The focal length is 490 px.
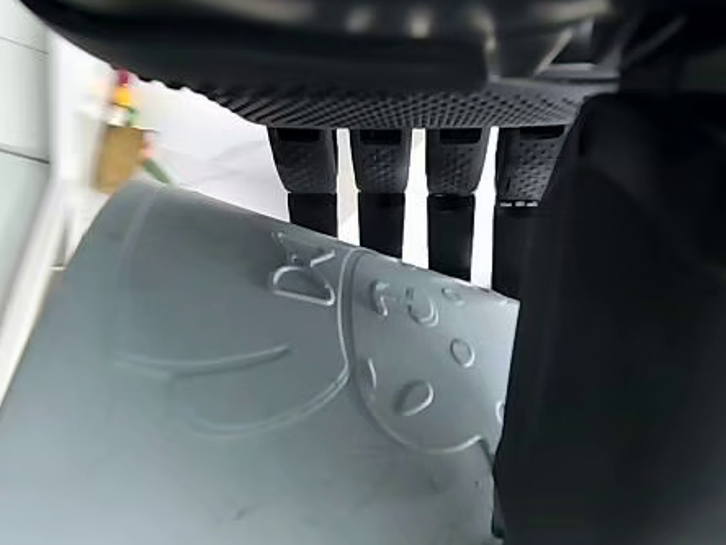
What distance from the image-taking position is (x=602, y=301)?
0.048 meters

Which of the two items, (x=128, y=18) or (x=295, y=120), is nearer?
(x=128, y=18)

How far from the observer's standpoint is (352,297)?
8.1 cm

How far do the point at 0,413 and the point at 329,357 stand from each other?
4.1 cm

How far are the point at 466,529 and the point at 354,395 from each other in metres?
0.024

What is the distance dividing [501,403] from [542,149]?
2.21 inches

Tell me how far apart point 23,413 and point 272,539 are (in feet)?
0.113

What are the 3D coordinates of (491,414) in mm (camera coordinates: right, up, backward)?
(20, -23, -77)

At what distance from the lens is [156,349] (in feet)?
0.229

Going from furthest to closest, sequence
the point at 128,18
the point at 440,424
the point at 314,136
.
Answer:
the point at 314,136
the point at 440,424
the point at 128,18

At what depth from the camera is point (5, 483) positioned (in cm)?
6.2

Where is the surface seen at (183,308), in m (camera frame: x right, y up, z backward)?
(-0.026, -0.005, -0.073)

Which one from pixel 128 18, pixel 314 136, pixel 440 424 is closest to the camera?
pixel 128 18

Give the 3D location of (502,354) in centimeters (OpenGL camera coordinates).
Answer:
(2.4, -1.4, -8.3)

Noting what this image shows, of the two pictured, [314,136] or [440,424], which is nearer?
[440,424]

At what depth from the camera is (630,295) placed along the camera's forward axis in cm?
4.5

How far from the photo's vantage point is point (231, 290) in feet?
0.251

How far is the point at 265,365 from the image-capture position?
7.2cm

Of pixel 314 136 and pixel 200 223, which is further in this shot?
pixel 314 136

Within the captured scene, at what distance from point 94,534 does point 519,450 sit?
0.052 meters

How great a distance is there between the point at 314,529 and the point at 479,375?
0.110 ft

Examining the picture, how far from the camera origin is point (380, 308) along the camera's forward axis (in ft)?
0.267

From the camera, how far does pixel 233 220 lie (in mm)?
82
